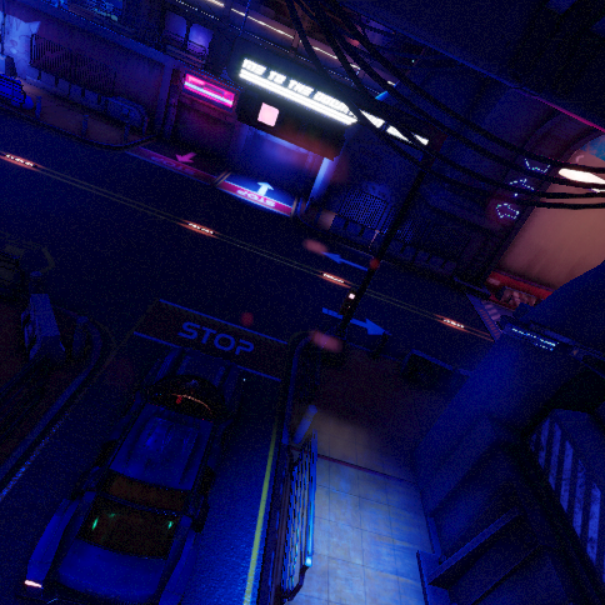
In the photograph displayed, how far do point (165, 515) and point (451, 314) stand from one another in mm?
17039

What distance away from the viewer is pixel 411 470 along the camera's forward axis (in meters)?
10.0

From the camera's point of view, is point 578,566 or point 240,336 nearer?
point 578,566

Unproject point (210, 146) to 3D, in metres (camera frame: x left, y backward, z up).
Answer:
(6.19, -27.18, 10.66)

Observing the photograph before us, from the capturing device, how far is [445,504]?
8746 mm

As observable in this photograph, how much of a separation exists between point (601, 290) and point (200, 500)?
7.75m

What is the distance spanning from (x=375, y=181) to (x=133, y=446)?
22463mm

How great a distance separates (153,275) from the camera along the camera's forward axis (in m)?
13.3

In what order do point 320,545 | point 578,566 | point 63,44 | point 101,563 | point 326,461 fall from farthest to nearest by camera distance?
point 63,44 → point 326,461 → point 320,545 → point 578,566 → point 101,563

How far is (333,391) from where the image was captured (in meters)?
11.4

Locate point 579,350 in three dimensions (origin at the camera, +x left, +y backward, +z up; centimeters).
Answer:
(-346, -486, -59)

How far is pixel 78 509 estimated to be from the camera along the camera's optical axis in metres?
5.71

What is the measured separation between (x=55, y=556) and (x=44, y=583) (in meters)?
0.28

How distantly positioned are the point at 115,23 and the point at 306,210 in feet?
52.2

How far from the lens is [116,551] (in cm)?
547

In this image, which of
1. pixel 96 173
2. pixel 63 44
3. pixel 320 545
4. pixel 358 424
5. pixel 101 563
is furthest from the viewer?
pixel 63 44

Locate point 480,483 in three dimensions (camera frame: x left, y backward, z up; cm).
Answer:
(-355, -791, -356)

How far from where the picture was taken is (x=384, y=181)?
987 inches

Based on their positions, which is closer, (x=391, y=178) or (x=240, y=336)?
(x=240, y=336)

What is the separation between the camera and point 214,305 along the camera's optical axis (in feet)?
43.1

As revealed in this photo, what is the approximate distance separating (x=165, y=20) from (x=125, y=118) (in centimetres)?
980

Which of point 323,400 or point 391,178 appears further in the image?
point 391,178

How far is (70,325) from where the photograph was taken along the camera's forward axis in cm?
1000
